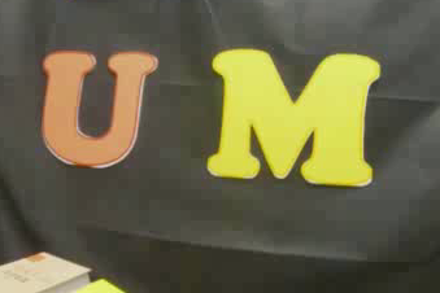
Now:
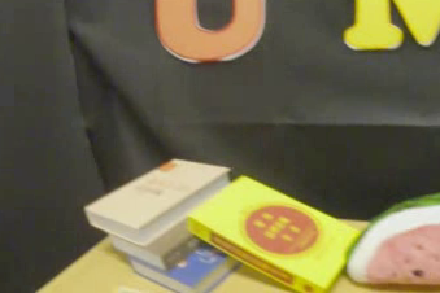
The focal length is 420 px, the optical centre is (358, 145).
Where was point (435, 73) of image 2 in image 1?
[288, 203]
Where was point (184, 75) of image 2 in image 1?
[60, 176]
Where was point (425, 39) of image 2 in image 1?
[280, 172]
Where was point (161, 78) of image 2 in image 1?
[39, 174]
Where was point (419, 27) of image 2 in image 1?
[276, 160]
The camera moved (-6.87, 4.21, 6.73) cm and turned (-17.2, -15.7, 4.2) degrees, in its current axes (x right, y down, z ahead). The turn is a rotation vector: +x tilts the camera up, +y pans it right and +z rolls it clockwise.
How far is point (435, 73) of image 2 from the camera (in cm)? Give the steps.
In image 1: (288, 203)
Lens distortion: too large to triangulate
Depth by eye ≈ 83.4 cm
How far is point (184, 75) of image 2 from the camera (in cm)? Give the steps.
In image 1: (60, 176)
Lens distortion: too large to triangulate
Depth by eye ≈ 94.9 cm
